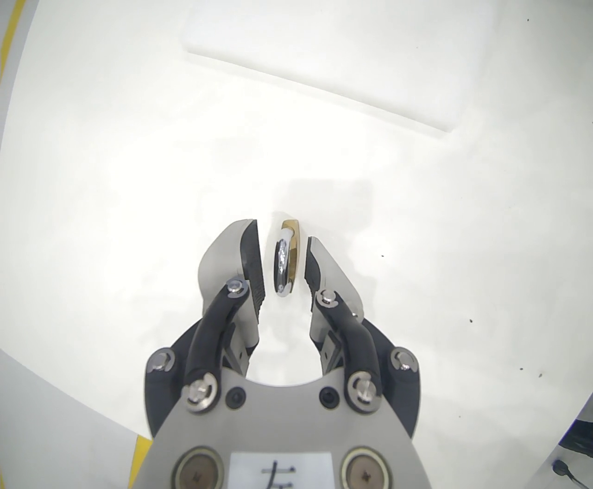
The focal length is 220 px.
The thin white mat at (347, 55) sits 14.3cm from the camera.
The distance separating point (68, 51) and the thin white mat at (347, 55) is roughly 22.9cm.
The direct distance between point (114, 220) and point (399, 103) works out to 23.3cm.
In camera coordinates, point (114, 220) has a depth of 17.7cm.
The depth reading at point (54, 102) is 16.8cm.
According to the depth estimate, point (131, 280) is 18.4cm from the camera.
